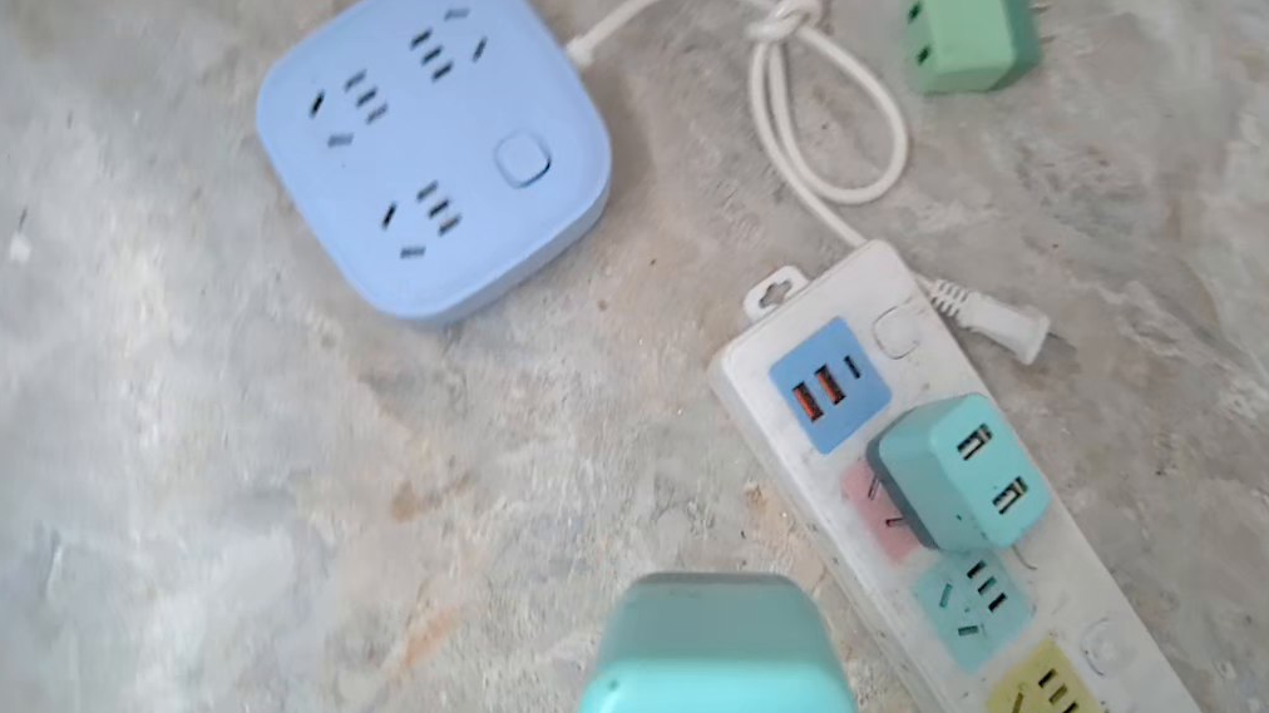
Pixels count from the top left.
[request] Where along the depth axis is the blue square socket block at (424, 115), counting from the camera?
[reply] Seen from the camera, the blue square socket block at (424, 115) lies at a depth of 28.4 cm.
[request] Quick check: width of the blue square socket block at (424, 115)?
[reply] A grasp on the blue square socket block at (424, 115) requires a jaw opening of about 10.0 cm.
